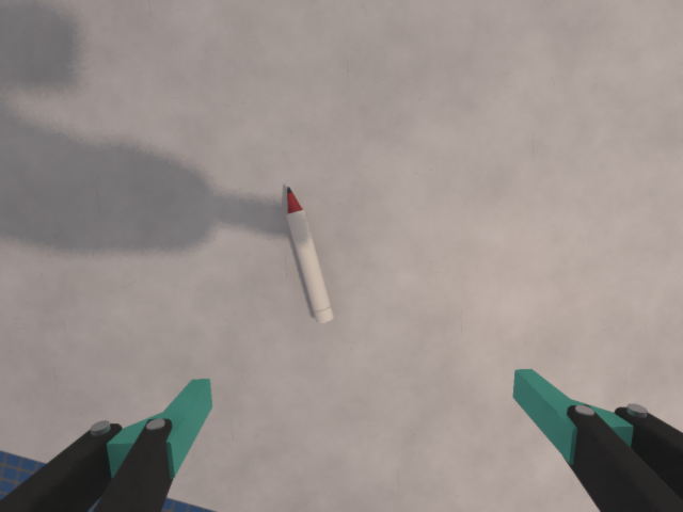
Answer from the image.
Estimate the distance between the camera and the marker at (308, 259). Write numbers in words.
Answer: thirty centimetres
Camera-to-pixel (385, 366) range? Write numbers in words.
Answer: thirty-three centimetres
What is the direct line distance between pixel (326, 366) and the marker at (308, 259)? Write numbers in words.
Answer: ten centimetres
